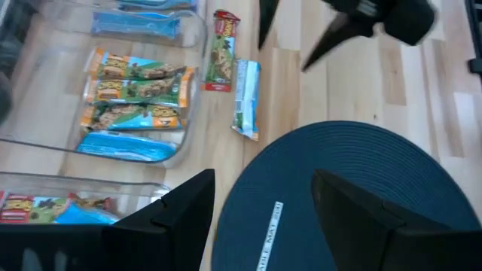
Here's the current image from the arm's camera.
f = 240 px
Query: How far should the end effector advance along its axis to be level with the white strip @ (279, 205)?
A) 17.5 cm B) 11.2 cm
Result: A
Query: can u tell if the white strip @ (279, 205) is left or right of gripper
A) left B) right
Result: B
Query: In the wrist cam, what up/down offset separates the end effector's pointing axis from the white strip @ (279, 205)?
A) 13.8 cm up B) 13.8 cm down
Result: B
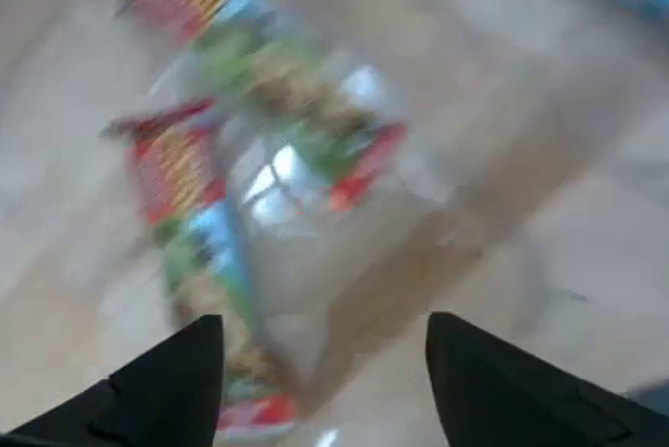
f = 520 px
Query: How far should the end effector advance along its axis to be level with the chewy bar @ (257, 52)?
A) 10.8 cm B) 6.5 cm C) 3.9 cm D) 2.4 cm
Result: A
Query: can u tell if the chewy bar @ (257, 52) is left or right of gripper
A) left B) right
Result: A
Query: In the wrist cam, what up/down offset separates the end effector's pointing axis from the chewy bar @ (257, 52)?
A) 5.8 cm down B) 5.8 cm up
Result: B
